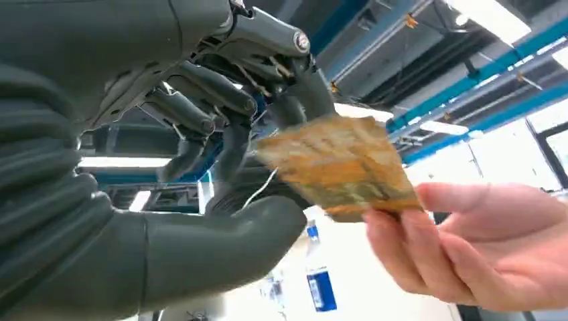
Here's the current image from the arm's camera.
Please report the distance between the lens and point (252, 301). I need it in cm. No need to be exact. Format: JSON
=> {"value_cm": 75}
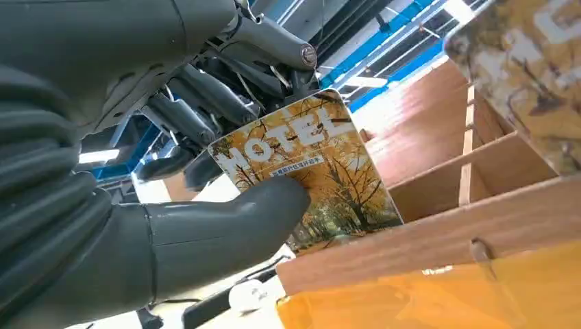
Please report the distance between the lens and point (377, 121). I need it in cm. No need to be exact. Format: JSON
=> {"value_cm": 24}
